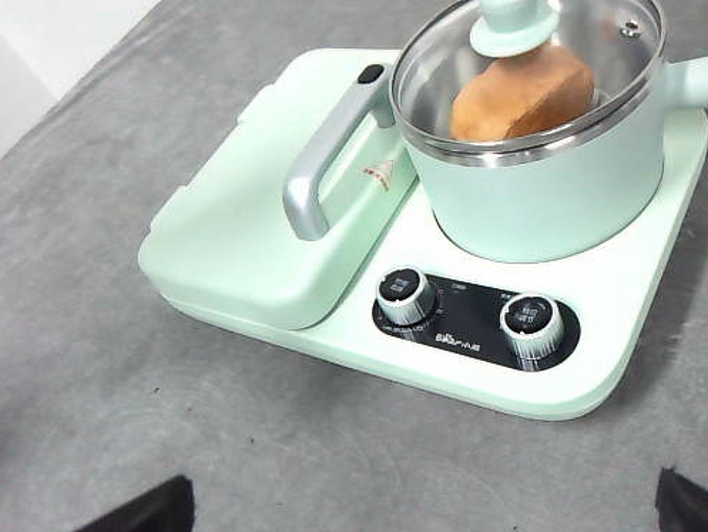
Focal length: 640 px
Input: Forward gap along the tool axis between gripper tips and the orange-brown potato at (522, 91) in millimeters?
Output: 283 mm
Input: In this wrist-cam shot, should you move up or down to point straight at the orange-brown potato at (522, 91)?
Output: Up
Input: Tell me the sideways offset of the steamer at (554, 180) relative to the end effector. Give it in millimeters.
Output: Right by 69 mm
Input: alignment move for the lid at (510, 22) in millimeters?
Output: Right by 45 mm, up by 105 mm
